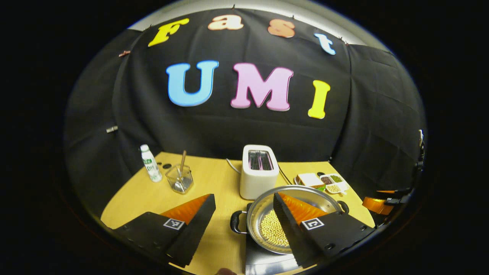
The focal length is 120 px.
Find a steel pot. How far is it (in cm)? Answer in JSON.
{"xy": [304, 193], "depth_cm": 32.6}
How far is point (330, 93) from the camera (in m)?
0.67
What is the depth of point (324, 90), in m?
0.66
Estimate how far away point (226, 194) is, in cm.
45.4
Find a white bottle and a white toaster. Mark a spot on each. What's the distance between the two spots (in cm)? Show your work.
White bottle: pixel (148, 159), depth ≈ 38.6 cm
White toaster: pixel (260, 165), depth ≈ 40.5 cm
Difference across the image ≈ 45.5 cm
Depth difference = 40.5 − 38.6 = 1.9 cm
Distance = √(difference across the image² + depth difference²) = √(45.5² + 1.9²) = 45.5 cm
